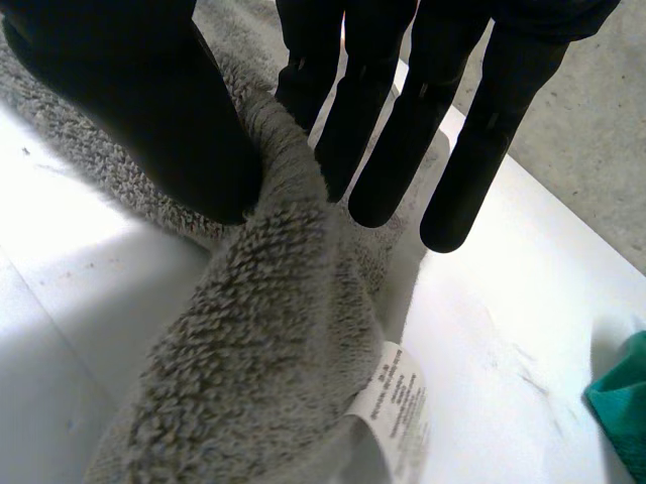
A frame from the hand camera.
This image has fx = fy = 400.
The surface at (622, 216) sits 46.2cm from the camera.
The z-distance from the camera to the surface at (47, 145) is 13.4cm.
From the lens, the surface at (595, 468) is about 17.8cm away.
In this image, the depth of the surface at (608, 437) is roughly 19.9cm.
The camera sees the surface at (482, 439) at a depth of 15.5cm.
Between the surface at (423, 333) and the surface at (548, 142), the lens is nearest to the surface at (423, 333).
